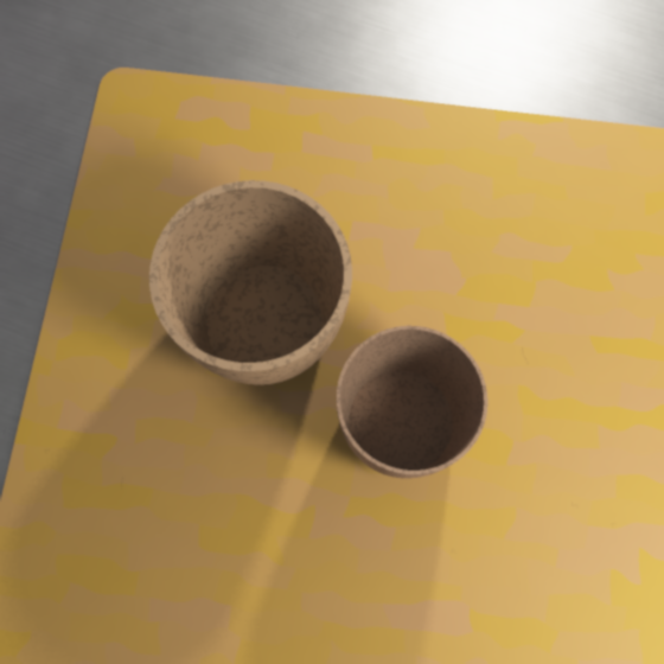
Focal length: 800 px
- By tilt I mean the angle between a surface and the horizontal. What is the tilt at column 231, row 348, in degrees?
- 0 deg
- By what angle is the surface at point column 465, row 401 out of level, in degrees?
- 84 deg
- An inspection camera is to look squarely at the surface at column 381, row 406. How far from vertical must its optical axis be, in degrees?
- 0 deg
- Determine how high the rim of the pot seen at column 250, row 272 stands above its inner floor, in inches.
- 4 inches
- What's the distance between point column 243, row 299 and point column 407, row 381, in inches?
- 5 inches
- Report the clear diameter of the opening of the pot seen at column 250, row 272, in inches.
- 4 inches
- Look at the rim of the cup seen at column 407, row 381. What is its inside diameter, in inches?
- 3 inches
